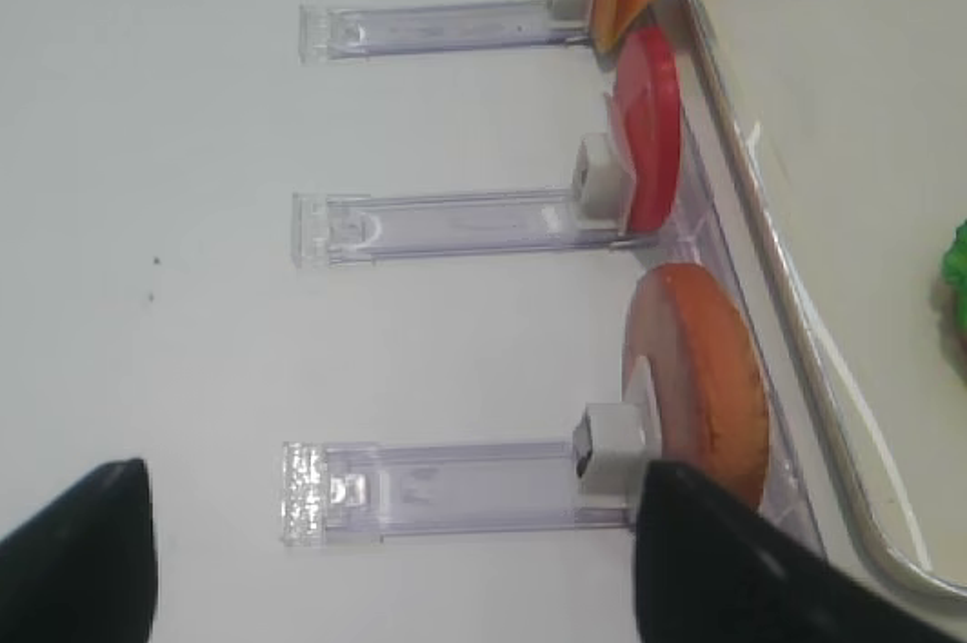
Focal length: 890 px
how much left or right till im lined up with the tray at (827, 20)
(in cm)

23.0 cm to the right

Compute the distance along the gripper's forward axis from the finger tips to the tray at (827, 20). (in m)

about 0.377 m

